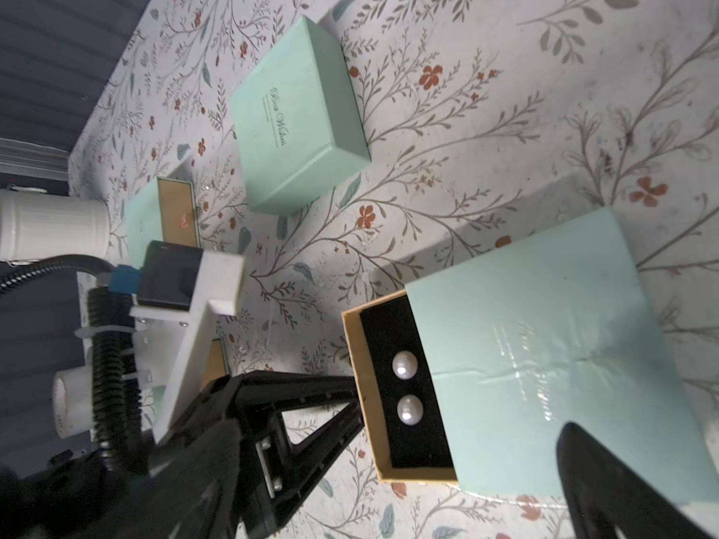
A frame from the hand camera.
To center the box at (301, 138) on the tool axis, the gripper moves 65 mm left and 59 mm up.
The tiny silvery earring at (403, 362) lies roughly 78 mm from the fingertips.
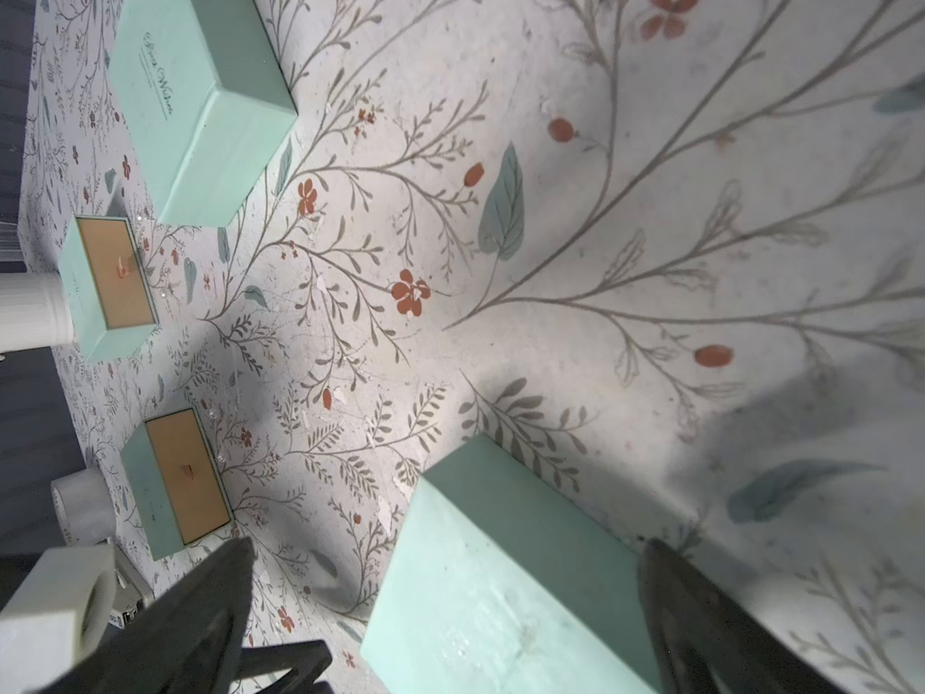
To center the box at (197, 80) on the tool axis, the gripper moves 107 mm left and 106 mm up.
